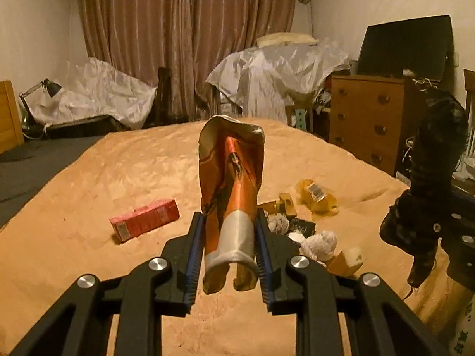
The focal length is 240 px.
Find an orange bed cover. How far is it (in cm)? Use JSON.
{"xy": [69, 248], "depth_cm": 35.8}
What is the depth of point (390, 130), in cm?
114.3
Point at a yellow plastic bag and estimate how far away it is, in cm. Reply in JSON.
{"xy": [317, 194], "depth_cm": 44.6}
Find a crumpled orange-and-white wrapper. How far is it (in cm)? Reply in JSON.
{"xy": [231, 169], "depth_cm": 10.5}
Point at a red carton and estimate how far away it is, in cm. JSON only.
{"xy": [144, 217], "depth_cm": 41.3}
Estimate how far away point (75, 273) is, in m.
0.30
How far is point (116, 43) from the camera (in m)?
2.20
